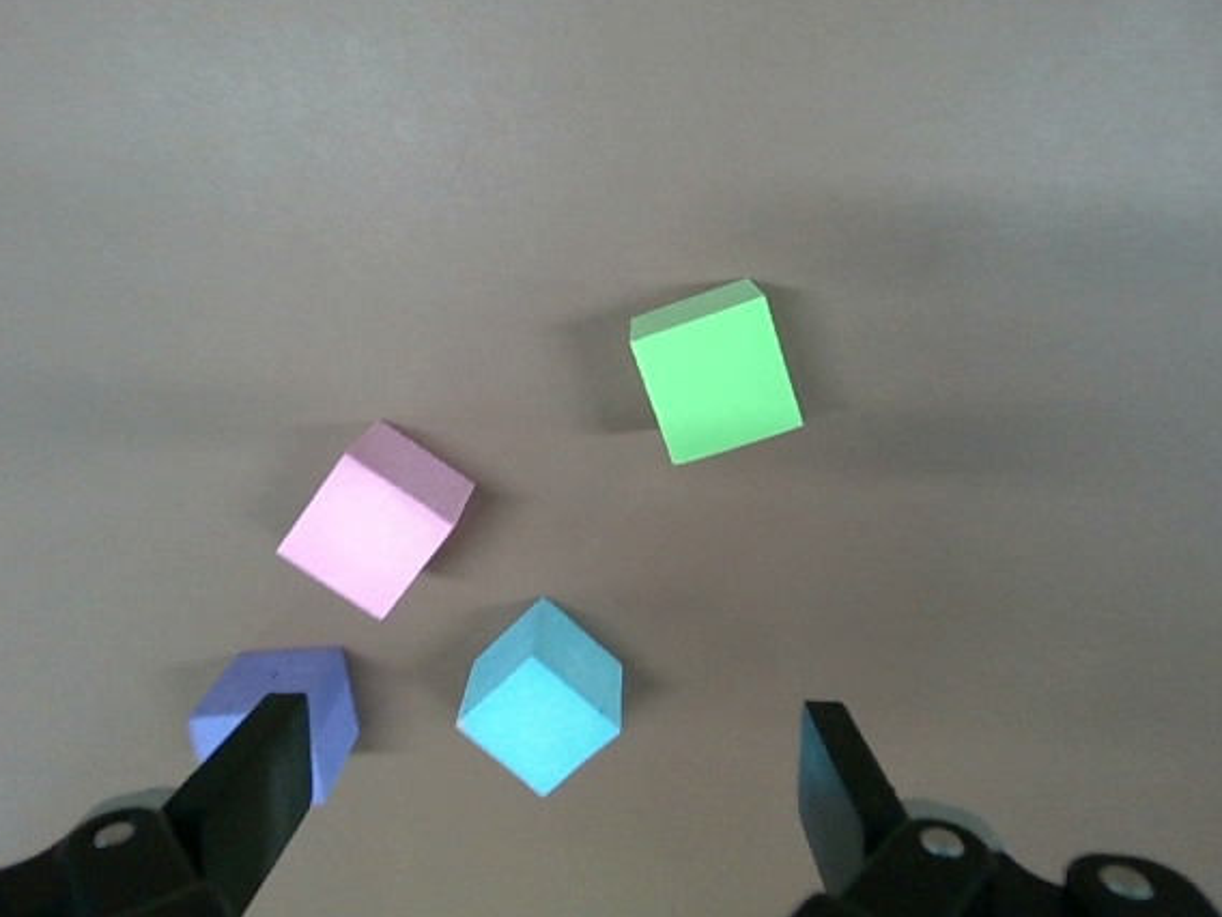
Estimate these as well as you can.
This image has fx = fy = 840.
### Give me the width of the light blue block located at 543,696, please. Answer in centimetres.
8.2

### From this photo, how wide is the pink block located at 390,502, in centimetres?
5.9

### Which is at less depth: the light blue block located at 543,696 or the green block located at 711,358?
green block

